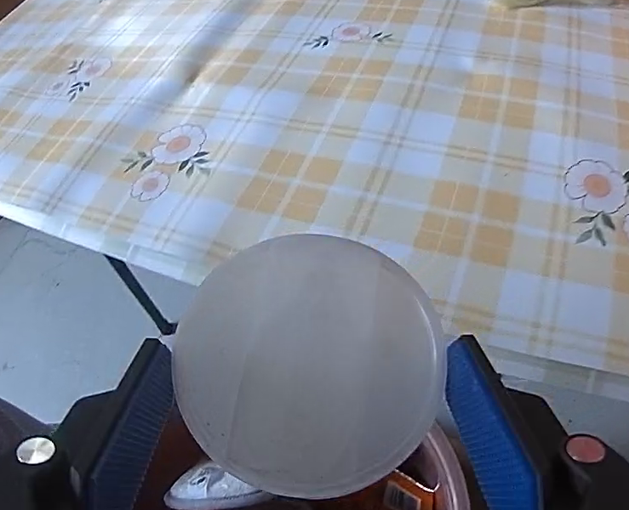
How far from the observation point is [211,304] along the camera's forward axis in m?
0.126

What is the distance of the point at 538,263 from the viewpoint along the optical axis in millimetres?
243

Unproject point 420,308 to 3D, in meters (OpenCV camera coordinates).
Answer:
(0.025, 0.013, 0.122)

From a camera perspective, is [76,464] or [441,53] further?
[441,53]

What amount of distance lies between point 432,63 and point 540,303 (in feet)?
0.644

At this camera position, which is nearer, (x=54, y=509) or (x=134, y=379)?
(x=54, y=509)

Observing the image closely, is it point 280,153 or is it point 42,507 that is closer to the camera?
point 42,507

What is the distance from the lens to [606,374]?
207 mm

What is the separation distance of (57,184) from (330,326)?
0.295 meters

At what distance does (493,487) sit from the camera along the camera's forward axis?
86mm

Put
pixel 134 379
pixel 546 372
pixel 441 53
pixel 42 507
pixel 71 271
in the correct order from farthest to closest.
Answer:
pixel 71 271 > pixel 441 53 > pixel 546 372 > pixel 134 379 > pixel 42 507

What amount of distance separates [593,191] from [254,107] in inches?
8.87

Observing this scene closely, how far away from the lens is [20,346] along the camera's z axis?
864 mm

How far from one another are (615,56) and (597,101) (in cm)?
6.4

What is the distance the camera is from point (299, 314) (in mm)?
125

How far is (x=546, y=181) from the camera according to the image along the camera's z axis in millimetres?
271

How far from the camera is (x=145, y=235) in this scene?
29.9 centimetres

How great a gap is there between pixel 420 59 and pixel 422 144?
89 mm

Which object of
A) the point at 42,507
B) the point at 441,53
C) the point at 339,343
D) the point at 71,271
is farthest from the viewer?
the point at 71,271

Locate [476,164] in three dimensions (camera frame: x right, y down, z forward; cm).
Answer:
(9.3, -5.1, 28.7)

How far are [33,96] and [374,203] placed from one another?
353 mm

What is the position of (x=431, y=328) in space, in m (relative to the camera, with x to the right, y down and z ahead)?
(0.028, 0.017, 0.121)

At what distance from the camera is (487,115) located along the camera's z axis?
1.012ft
